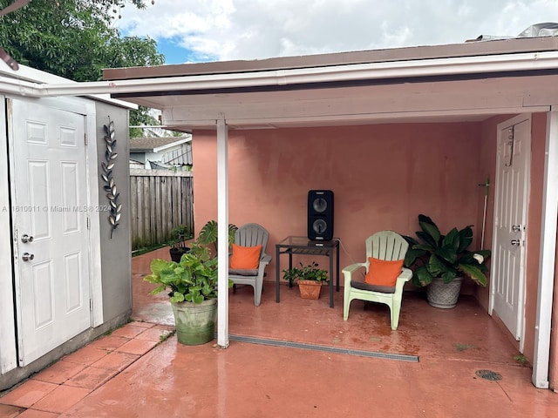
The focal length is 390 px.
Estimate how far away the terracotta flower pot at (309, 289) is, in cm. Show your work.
Edge pixels: (297, 283), (322, 283)
Actual span ≈ 29.7 cm
Apparent span = 322 - 297 = 25 px
Distance = focal length · actual span / apparent span = 390 · 29.7 / 25 = 463.3 cm
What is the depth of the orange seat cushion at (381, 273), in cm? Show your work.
Edge pixels: (366, 272), (401, 272)
Actual span ≈ 36.1 cm
Apparent span = 401 - 366 = 35 px
Distance = focal length · actual span / apparent span = 390 · 36.1 / 35 = 402.3 cm
